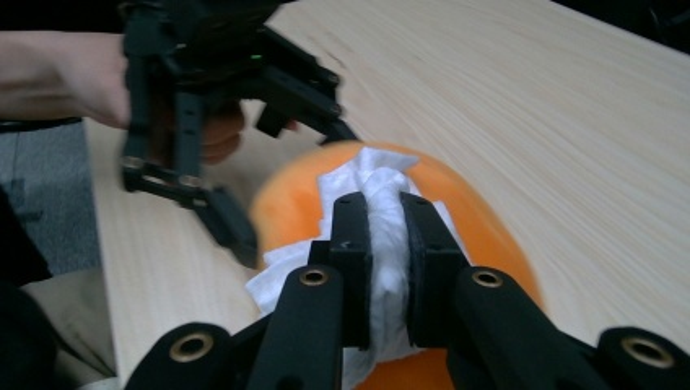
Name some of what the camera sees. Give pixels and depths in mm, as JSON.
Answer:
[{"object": "crumpled white wipe", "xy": [383, 220], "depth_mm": 90}]

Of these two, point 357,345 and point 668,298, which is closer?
point 357,345

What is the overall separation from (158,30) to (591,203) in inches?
11.71

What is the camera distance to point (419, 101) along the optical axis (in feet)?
1.141

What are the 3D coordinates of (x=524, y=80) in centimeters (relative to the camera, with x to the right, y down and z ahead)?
(18.9, -12.0, 36.9)

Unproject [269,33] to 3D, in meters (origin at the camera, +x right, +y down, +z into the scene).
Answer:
(-0.042, -0.091, 0.198)

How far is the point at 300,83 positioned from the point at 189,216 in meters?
0.134

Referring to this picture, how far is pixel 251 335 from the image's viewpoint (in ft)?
0.211

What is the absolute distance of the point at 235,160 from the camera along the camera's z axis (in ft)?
0.985

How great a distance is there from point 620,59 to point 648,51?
42 millimetres

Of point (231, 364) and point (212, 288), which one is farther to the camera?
point (212, 288)

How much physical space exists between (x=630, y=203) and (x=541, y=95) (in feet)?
0.467

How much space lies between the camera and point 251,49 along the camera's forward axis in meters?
0.190

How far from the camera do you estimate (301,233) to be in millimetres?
115

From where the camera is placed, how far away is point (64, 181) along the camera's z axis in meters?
1.260

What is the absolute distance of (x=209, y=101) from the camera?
18.1 centimetres

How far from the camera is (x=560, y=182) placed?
0.896ft

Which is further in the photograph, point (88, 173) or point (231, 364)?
point (88, 173)
